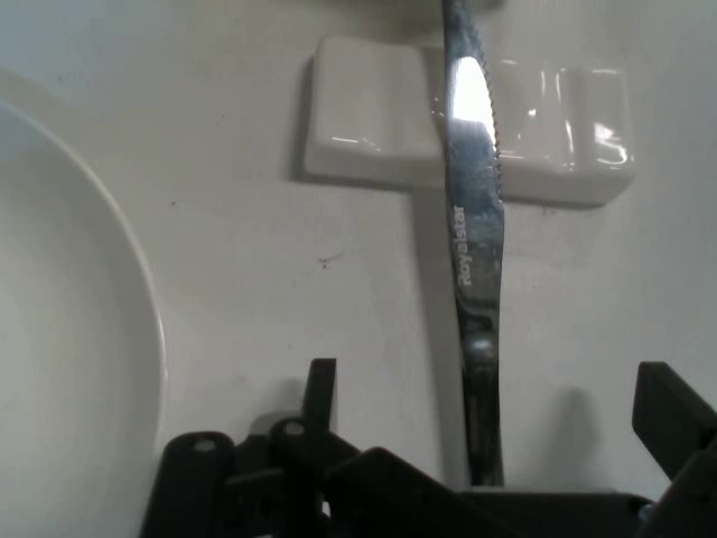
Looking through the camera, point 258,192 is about 21.8 centimetres away.
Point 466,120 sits 20.7 centimetres from the camera.
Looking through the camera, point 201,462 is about 11.4 centimetres away.
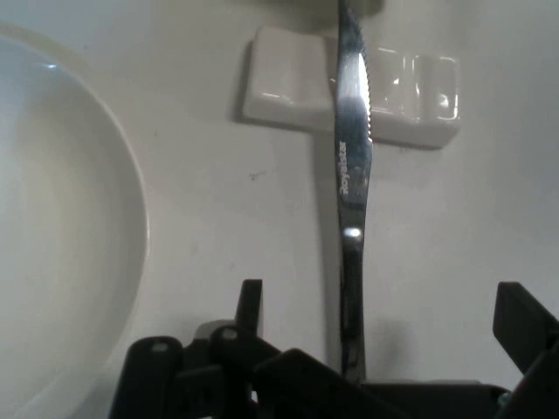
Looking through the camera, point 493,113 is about 27.6 centimetres away.
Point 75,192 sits 23.1 centimetres from the camera.
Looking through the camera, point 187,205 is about 24.6 centimetres away.
